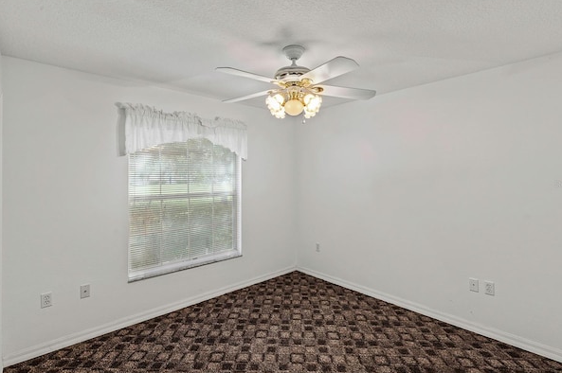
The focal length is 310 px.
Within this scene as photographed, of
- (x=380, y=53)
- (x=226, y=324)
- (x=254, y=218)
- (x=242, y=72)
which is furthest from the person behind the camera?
(x=254, y=218)

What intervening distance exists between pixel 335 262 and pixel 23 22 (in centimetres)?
380

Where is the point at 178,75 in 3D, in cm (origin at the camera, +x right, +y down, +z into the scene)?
(-95, -103, 286)

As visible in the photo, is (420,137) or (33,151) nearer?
(33,151)

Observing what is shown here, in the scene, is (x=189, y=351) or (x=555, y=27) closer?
(x=555, y=27)

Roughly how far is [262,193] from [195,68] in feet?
6.47

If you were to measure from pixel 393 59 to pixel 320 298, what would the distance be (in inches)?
105

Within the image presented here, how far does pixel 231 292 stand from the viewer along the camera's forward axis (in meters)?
3.86

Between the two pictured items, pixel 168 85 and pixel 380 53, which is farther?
pixel 168 85

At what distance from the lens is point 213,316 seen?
319cm

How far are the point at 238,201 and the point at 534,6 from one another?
328 cm

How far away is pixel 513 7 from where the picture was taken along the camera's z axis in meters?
1.70

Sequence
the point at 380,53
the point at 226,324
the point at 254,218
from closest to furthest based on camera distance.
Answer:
1. the point at 380,53
2. the point at 226,324
3. the point at 254,218

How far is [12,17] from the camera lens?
182cm

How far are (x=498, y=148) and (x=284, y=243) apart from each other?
288 cm

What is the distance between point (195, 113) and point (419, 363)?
127 inches

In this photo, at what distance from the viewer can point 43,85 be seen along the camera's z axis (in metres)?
2.55

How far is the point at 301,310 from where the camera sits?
3305mm

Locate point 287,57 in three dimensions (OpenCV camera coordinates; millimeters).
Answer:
(50, -956, 2268)

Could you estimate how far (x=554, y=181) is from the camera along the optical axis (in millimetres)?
2415

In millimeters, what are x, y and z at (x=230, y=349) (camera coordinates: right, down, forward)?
(-416, 1358, 2577)

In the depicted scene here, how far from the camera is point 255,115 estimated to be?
13.6ft

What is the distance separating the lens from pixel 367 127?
146 inches
